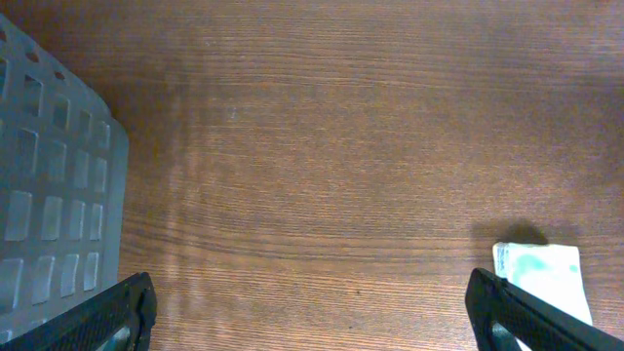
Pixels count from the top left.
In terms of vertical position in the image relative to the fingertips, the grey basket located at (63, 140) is further up.
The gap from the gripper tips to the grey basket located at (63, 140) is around 21.7 cm.
